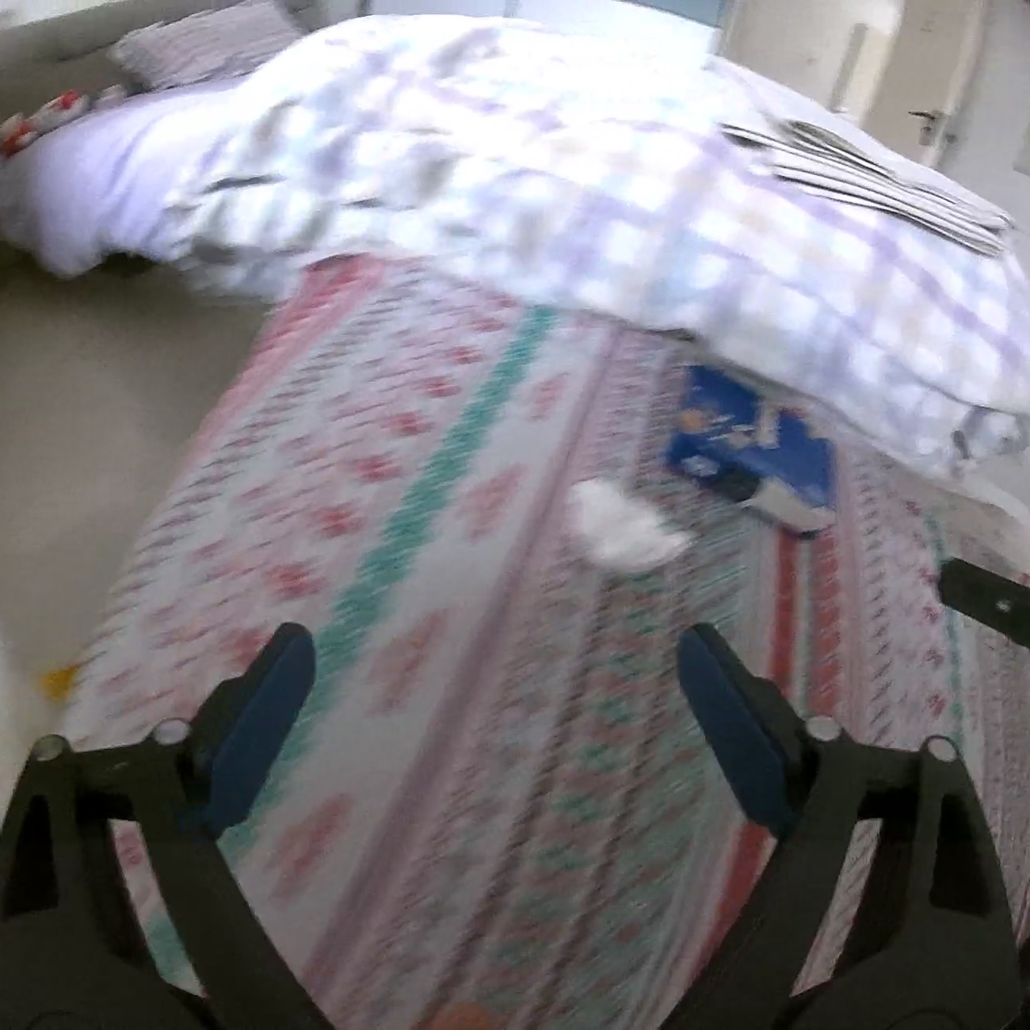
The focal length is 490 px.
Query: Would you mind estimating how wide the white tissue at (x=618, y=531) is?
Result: 29 mm
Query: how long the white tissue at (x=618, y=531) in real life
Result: 43 mm
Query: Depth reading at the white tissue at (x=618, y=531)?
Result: 171 mm
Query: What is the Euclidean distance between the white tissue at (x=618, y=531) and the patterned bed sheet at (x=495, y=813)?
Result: 104 mm
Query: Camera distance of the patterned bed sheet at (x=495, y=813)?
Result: 122 mm
